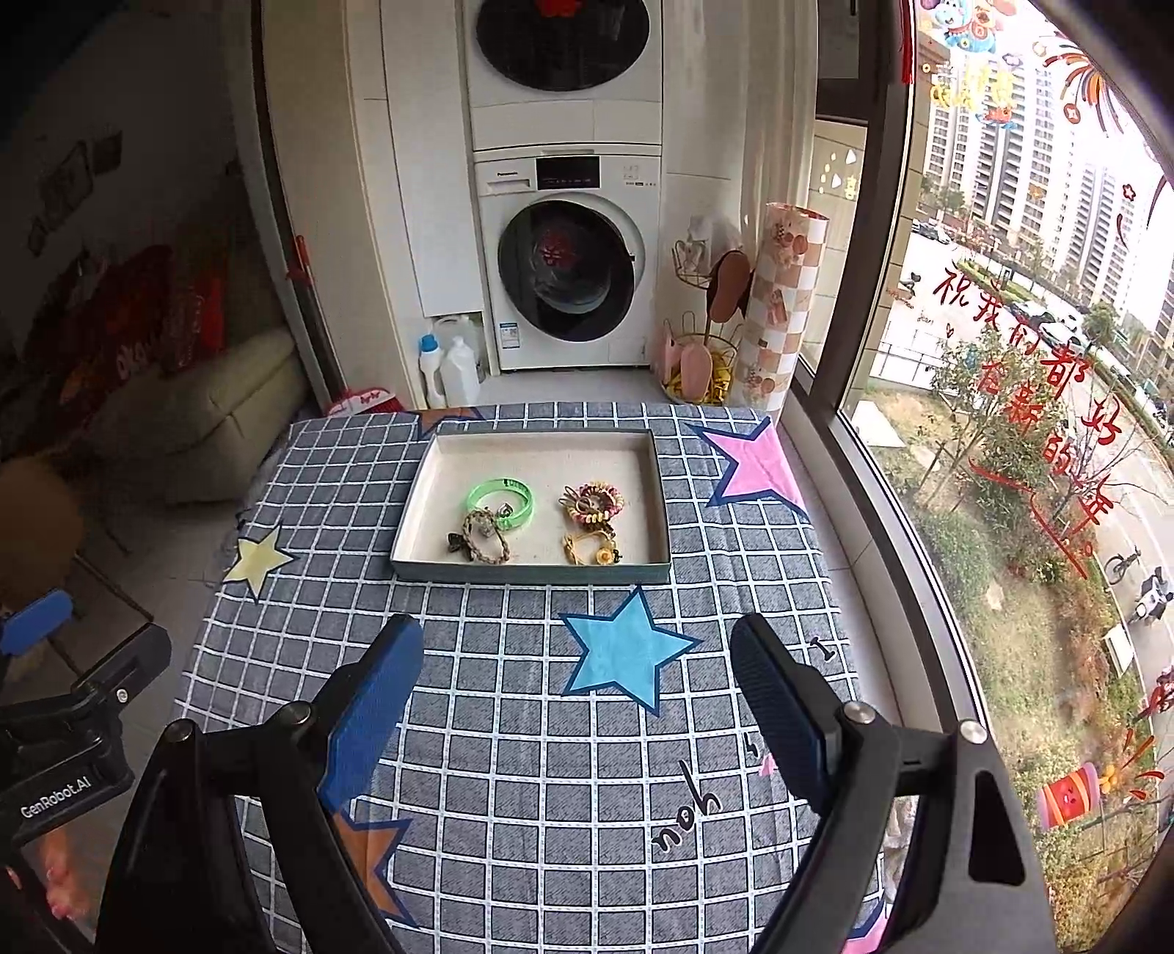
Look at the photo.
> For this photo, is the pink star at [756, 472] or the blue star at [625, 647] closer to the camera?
blue star
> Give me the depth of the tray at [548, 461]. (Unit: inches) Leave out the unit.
22.9
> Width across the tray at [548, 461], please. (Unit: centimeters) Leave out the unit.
30.7
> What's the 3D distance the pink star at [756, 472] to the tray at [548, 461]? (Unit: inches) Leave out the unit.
10.8
